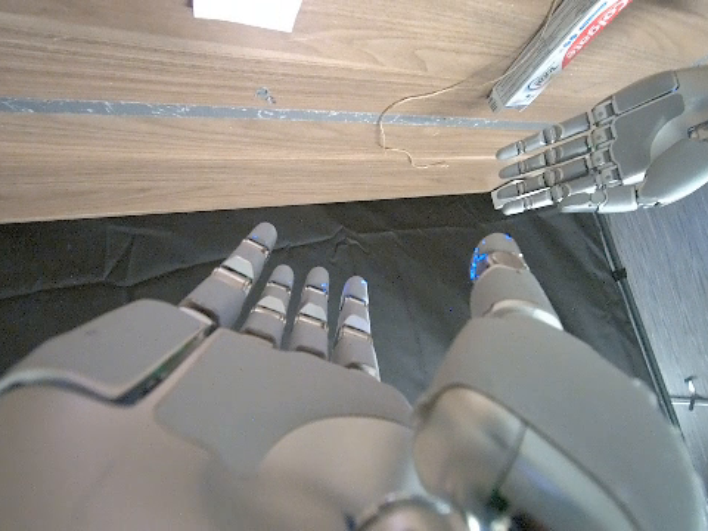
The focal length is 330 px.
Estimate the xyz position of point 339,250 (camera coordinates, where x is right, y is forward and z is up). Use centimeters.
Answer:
(-3.0, 65.3, 2.8)

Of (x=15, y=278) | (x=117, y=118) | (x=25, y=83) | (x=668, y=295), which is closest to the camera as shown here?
(x=25, y=83)

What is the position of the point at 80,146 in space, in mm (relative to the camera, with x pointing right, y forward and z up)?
(-294, 335, 117)

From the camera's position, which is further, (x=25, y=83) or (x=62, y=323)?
(x=62, y=323)

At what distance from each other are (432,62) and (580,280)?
79.9cm

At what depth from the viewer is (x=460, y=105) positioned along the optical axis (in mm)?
460

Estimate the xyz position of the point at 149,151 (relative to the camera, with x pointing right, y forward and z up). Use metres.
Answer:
(-0.241, 0.372, 0.124)

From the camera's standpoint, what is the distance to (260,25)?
26.3 centimetres

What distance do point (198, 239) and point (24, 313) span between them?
25.8 cm

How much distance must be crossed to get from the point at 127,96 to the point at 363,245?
0.461 meters

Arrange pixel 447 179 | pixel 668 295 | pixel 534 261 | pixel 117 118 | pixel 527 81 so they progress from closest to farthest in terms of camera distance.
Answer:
1. pixel 117 118
2. pixel 527 81
3. pixel 447 179
4. pixel 534 261
5. pixel 668 295

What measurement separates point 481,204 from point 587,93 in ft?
1.161

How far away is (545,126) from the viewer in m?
0.592

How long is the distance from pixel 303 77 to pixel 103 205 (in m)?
0.353

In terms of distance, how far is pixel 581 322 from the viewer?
879mm

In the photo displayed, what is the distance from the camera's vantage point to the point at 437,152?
58.2 centimetres

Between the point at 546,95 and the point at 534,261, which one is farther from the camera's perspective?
the point at 534,261

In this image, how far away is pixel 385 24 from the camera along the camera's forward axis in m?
0.299

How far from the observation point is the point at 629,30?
15.86 inches

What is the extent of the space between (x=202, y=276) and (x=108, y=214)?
164 mm

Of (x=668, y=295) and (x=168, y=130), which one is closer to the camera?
(x=168, y=130)

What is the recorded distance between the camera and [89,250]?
486 millimetres

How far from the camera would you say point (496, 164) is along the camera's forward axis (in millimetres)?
711
